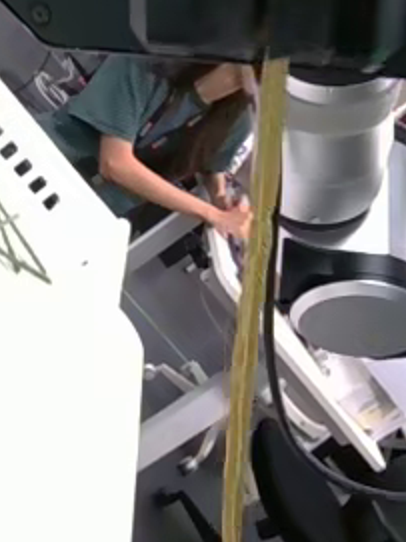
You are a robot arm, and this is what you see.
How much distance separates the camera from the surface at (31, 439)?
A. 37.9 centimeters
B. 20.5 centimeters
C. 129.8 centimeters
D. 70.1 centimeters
D
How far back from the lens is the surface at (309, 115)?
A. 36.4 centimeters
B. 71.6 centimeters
A
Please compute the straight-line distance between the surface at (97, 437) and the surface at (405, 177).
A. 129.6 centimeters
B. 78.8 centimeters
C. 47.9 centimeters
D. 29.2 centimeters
C
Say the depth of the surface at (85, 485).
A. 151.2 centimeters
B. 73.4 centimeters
B
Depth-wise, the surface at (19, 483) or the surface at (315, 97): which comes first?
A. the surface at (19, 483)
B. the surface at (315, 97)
B
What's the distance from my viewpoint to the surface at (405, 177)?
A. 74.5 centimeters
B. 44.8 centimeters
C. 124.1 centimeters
B
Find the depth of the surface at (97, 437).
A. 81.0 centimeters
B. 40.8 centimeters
A
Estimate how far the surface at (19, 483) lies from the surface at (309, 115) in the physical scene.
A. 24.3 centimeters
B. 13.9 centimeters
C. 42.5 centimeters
C
